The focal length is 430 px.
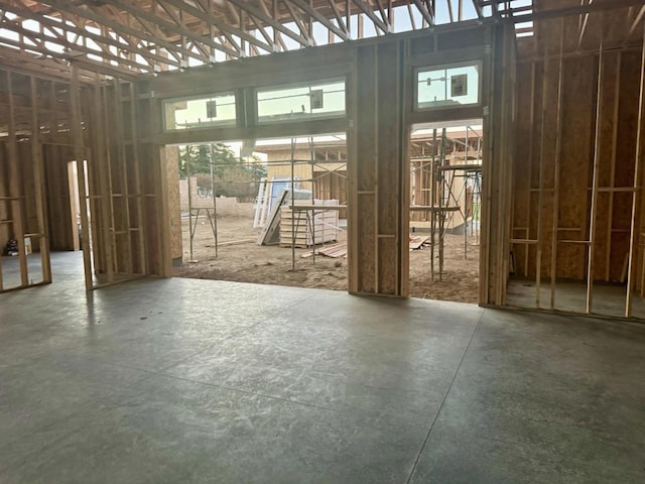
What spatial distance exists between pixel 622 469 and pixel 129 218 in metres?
8.06

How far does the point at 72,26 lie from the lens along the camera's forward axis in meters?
5.14

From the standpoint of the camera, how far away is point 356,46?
6.03m

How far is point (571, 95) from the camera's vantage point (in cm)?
685

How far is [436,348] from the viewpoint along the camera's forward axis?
419 cm

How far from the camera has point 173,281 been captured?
7645 millimetres

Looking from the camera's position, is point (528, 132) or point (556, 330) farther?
point (528, 132)

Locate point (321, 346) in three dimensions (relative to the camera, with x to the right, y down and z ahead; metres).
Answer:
(-0.01, 1.04, 4.27)

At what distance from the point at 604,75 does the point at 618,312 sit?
3.74m

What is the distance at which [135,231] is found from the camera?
26.7ft

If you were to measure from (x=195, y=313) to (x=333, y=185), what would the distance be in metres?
16.6

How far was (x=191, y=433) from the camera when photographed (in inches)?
107

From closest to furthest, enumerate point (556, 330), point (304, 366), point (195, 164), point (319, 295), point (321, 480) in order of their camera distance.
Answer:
point (321, 480) < point (304, 366) < point (556, 330) < point (319, 295) < point (195, 164)

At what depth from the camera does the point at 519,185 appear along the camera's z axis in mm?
7332

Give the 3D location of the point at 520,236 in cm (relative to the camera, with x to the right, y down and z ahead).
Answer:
(341, -10, 741)

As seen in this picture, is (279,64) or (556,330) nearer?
(556,330)

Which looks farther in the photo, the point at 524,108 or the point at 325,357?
the point at 524,108

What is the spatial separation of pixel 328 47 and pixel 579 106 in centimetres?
411

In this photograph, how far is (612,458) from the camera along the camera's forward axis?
2424mm

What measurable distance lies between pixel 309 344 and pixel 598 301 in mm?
4153

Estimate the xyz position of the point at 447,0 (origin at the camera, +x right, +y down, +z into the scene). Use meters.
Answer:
(1.62, -3.12, 5.57)

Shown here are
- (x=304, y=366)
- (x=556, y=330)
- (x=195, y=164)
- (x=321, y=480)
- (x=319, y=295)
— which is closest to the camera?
(x=321, y=480)

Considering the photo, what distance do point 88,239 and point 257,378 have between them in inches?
178
